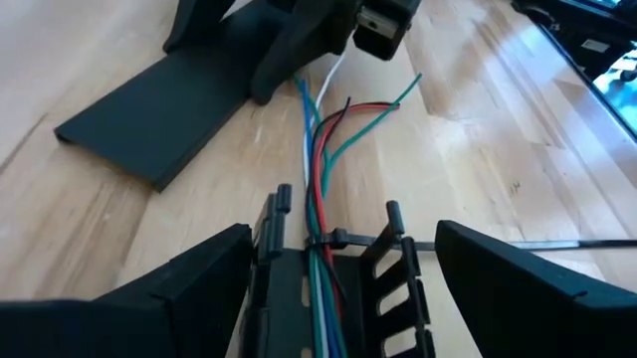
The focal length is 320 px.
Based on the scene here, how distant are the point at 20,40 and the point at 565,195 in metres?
0.353

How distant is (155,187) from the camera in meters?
0.141

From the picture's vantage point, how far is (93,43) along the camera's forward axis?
0.191 meters

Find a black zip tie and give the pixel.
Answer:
[333,242]

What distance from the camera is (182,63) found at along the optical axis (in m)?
0.186

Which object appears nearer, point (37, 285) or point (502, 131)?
point (37, 285)

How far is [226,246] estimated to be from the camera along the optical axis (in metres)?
0.083

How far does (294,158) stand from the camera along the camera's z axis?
176 millimetres

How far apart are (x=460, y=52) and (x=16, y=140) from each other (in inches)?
13.82

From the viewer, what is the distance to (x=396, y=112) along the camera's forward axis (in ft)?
0.754

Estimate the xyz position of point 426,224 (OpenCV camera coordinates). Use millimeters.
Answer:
(57, 23, 174)

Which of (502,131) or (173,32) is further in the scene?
(502,131)

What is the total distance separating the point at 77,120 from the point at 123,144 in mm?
26

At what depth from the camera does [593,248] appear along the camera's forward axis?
19.8 cm

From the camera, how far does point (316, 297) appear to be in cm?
12.9

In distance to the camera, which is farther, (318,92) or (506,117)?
(506,117)

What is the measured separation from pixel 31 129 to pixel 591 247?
311 mm

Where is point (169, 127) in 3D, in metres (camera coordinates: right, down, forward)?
(-0.075, -0.027, 0.158)
